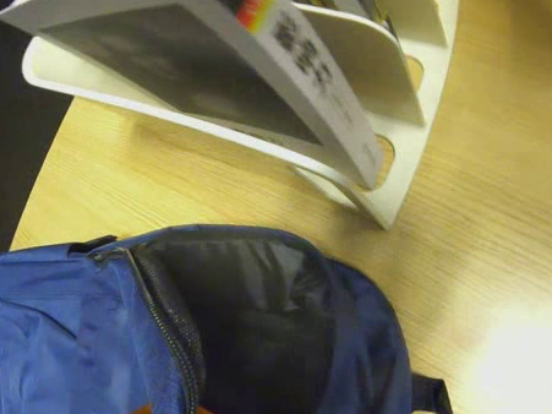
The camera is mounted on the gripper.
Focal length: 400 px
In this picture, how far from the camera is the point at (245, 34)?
14.1 centimetres.
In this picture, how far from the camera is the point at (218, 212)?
34.0 centimetres.
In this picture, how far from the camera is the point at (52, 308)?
30.5 centimetres.
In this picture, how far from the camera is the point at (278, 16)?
14.4 centimetres.
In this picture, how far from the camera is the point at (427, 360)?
24.0 centimetres.
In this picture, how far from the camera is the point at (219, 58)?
17.2 centimetres.
